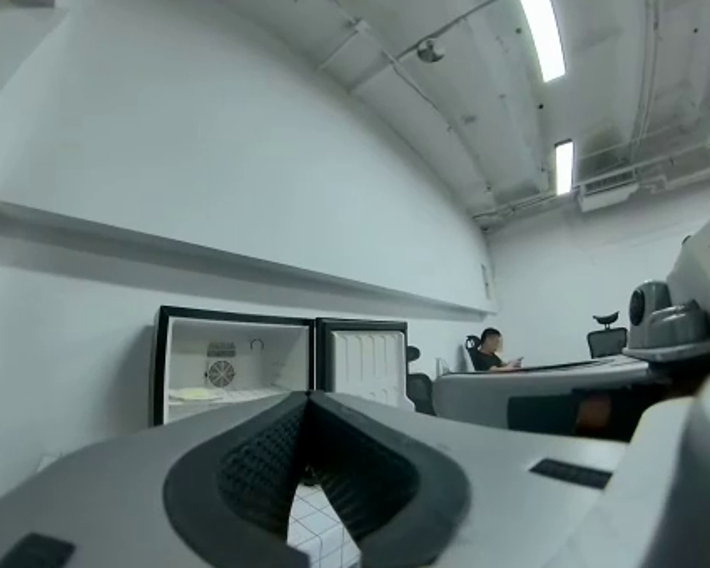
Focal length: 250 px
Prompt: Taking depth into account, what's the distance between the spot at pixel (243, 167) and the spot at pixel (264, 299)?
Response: 554 mm

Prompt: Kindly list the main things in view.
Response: Gripper, open fridge, seated person, chairs, ceiling lights

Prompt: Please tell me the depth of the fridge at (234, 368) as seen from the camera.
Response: 702 mm

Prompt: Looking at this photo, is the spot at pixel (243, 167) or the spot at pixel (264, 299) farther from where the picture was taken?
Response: The spot at pixel (264, 299)

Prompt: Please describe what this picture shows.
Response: The picture shows a white-walled room seen past a gripper, with an open appliance against the wall and a person seated in the background.

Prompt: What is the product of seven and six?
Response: The product of seven and six is forty-two.

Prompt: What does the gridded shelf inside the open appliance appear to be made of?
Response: It appears to be made of metal wire.

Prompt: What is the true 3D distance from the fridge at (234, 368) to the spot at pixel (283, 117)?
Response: 1180 mm

